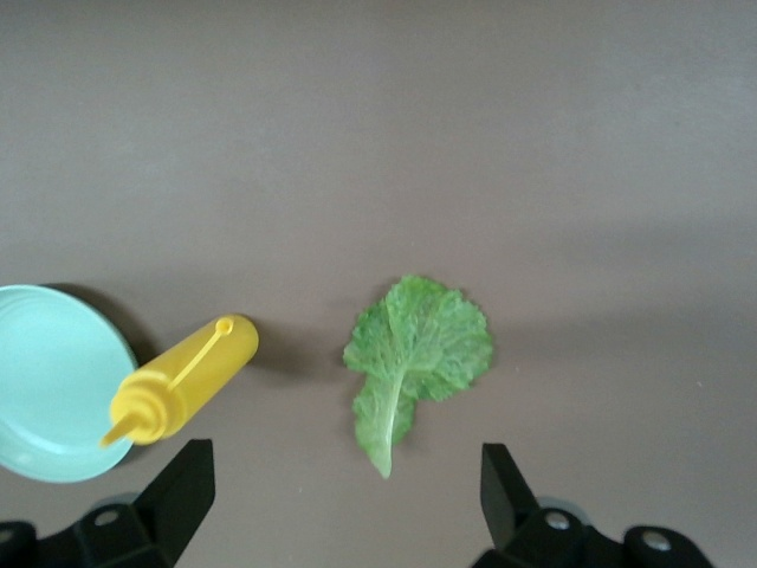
1. need to line the fingers up with the yellow mustard bottle, which way, left or right?
(A) right
(B) left
(B)
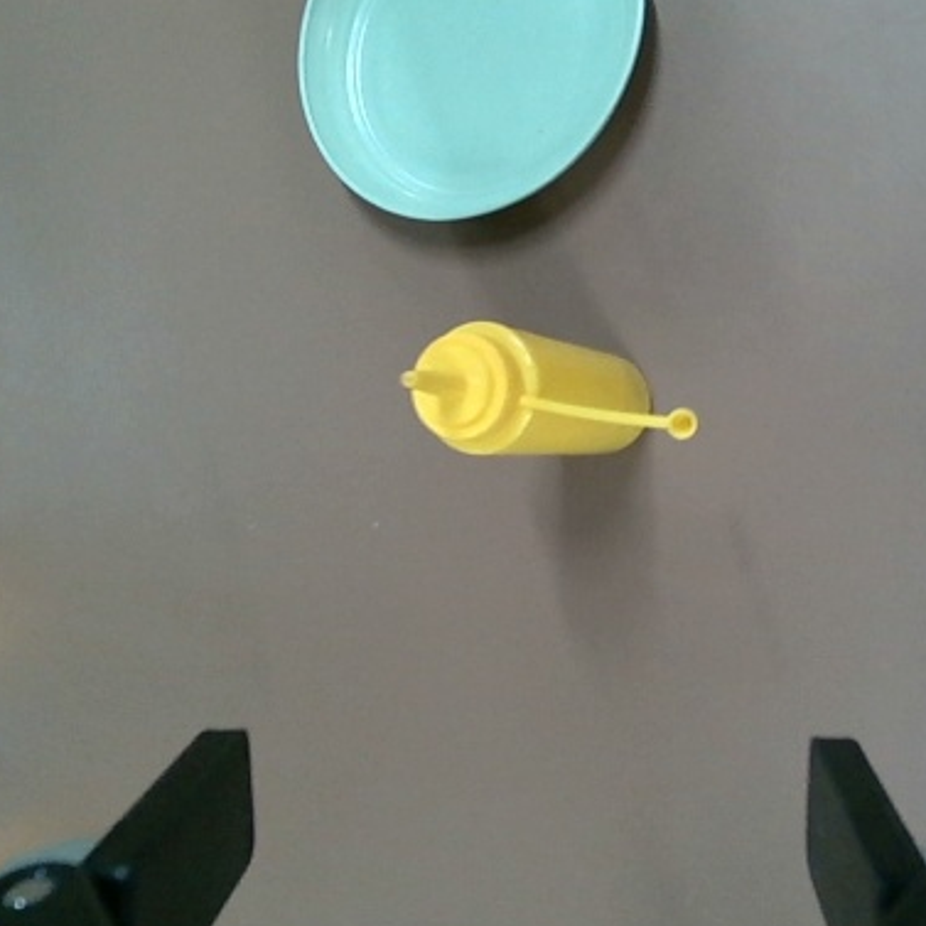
2. need to line the fingers up with the yellow plastic squeeze bottle, which way, left or right?
(A) right
(B) left
(B)
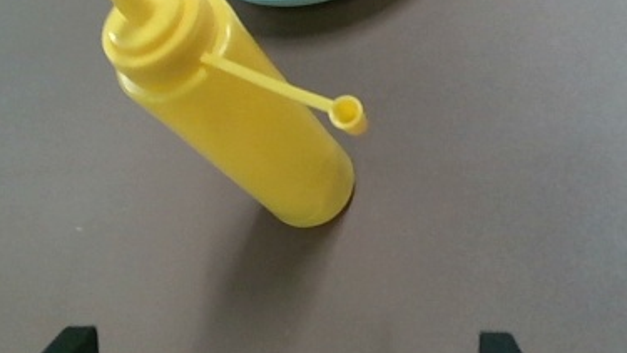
3. need to line the fingers up with the yellow plastic squeeze bottle, which way, left or right?
(A) left
(B) right
(A)
